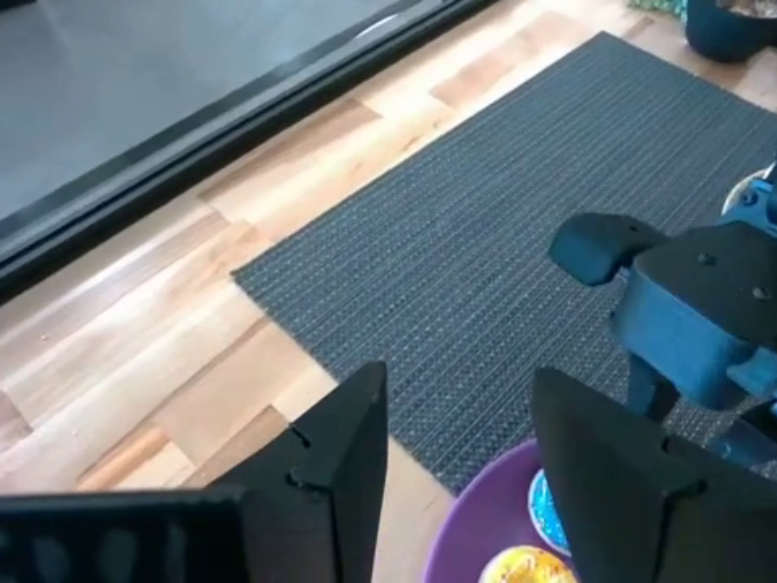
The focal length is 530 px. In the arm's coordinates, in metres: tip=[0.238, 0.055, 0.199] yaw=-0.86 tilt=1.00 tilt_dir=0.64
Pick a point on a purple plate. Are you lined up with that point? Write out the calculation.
Purple plate: at (489, 527)
Where the gripper would land if it went straight down: (396, 571)
Error right in the image ≈ 0.049 m
Error up in the image ≈ 0.020 m
Image right, in the arm's axes = (cos(yaw), sin(yaw)) = (cos(-0.86), sin(-0.86)) = (0.652, -0.758)
Image up, in the arm's axes = (-sin(yaw), cos(yaw)) = (0.758, 0.652)
Move = error right × image right + error up × image up = 0.049 × (0.652, -0.758) + 0.020 × (0.758, 0.652) = (0.047, -0.024) m
New position = tip + move = (0.238, 0.055) + (0.047, -0.024) = (0.285, 0.031) m
Length of the move = √(0.047² + (-0.024)²) = 0.053 m
Lined up (within 0.02 m)? 0.053 ≥ 0.02, so no
